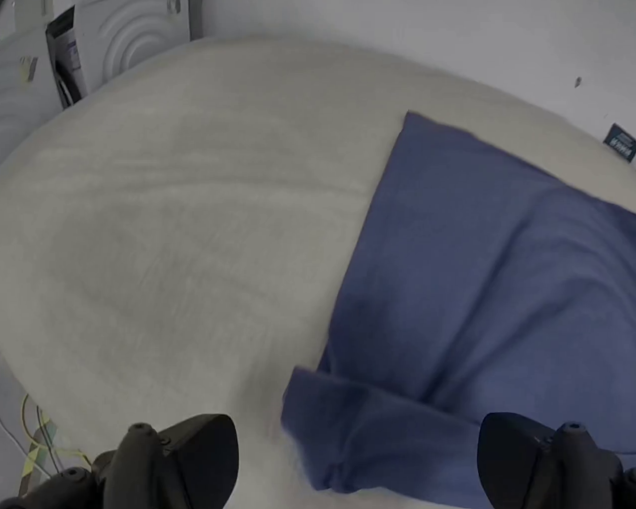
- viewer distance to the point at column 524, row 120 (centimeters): 51.2
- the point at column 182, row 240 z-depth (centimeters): 22.5
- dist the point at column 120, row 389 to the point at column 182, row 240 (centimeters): 12.6
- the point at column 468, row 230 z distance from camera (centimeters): 24.1
